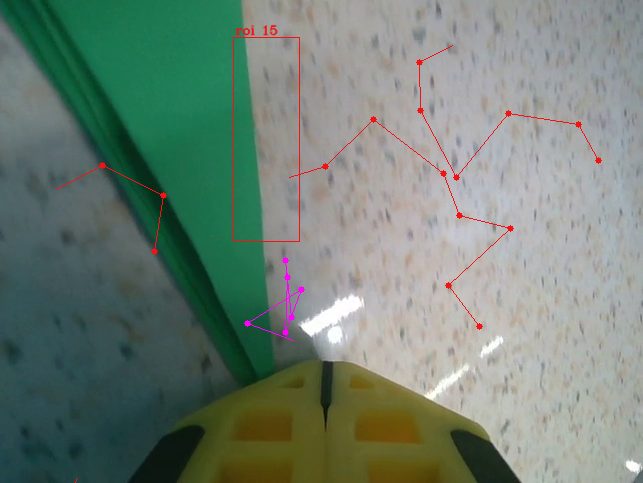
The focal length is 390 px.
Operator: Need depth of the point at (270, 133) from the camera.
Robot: The camera is 83 mm from the point at (270, 133).
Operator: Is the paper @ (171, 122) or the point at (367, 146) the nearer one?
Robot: Pretty sure it's the paper @ (171, 122).
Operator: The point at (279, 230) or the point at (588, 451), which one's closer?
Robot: The point at (279, 230) is nearer.
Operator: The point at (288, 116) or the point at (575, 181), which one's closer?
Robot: the point at (288, 116)
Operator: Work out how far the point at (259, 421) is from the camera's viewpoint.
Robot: It's 70 mm away.
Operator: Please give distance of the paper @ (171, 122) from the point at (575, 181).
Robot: Close to 142 mm.
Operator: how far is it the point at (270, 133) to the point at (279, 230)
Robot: About 21 mm, straight-line.
